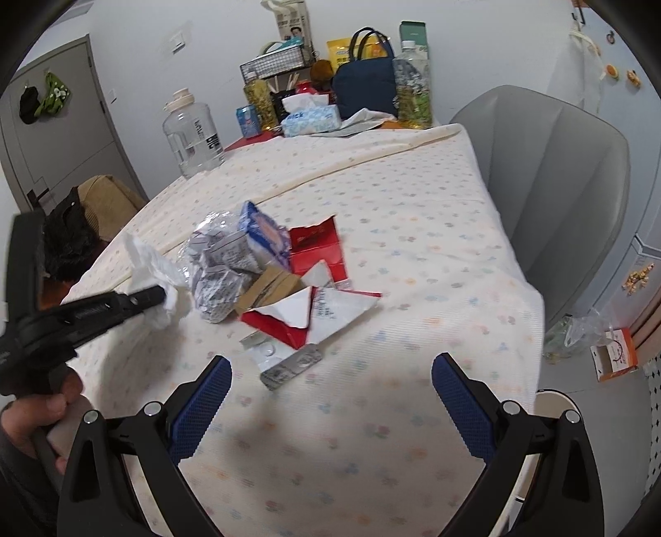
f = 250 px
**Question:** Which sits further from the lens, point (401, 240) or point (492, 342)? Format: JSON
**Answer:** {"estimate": "point (401, 240)"}

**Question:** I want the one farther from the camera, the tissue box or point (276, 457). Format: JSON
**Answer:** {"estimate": "tissue box"}

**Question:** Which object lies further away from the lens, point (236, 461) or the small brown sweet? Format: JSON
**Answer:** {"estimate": null}

